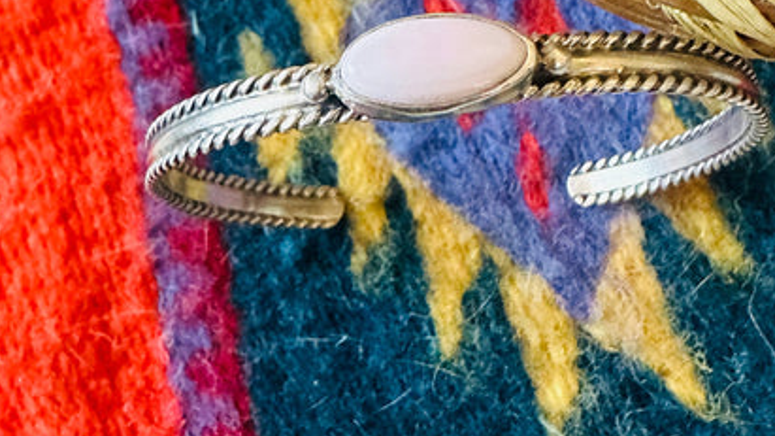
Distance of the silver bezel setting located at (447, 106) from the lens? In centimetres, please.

20.1 centimetres

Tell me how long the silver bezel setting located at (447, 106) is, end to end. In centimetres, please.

2.1 centimetres

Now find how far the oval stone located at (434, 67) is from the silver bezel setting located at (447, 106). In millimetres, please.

4 millimetres

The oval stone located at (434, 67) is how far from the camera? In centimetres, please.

20.1 centimetres

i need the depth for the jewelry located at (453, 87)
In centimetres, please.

20.1 centimetres

